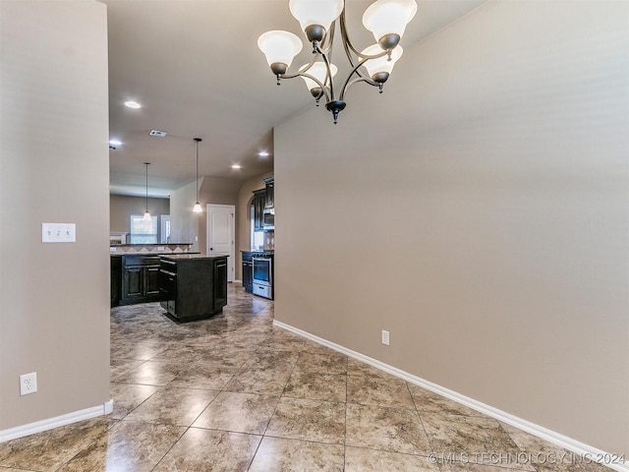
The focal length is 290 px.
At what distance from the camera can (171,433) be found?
71.2 inches

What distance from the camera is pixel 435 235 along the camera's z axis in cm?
230

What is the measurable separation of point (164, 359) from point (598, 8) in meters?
4.15

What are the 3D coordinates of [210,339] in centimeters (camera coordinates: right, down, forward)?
(-125, 125, 354)

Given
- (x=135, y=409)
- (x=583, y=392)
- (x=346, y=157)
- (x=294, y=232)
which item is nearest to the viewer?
(x=583, y=392)

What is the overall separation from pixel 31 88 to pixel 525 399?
360 centimetres

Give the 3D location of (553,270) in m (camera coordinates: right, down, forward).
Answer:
(1.42, 0.21, 1.74)

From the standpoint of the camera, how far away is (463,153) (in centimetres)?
214

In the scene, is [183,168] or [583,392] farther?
[183,168]

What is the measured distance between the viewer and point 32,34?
1.78 meters

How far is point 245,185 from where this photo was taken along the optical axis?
26.5ft

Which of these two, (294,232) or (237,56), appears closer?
(237,56)

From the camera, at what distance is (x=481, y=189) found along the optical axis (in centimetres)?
205

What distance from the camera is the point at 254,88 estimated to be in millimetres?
3162

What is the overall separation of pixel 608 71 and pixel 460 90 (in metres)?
0.80

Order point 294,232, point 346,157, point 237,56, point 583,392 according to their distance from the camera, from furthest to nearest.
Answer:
point 294,232 > point 346,157 > point 237,56 > point 583,392

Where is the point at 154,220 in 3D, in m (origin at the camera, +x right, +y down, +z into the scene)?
(-6.51, -0.62, 11.96)

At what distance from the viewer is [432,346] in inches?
91.7

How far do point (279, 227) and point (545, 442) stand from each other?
130 inches

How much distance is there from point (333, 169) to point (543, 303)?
219 centimetres

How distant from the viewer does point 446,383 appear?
7.34 ft

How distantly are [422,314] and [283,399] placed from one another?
127 centimetres

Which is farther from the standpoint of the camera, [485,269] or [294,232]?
[294,232]
